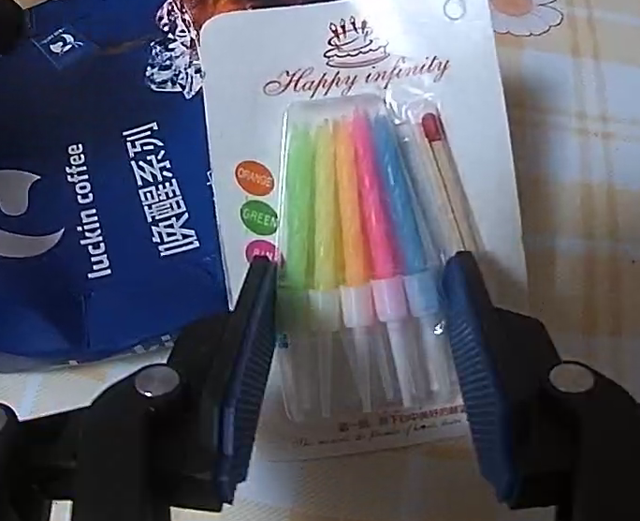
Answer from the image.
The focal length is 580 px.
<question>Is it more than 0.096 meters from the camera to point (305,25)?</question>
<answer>yes</answer>
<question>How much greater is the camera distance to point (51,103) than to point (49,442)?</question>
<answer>about 0.081 meters</answer>
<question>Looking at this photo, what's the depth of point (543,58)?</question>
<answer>about 0.184 meters</answer>
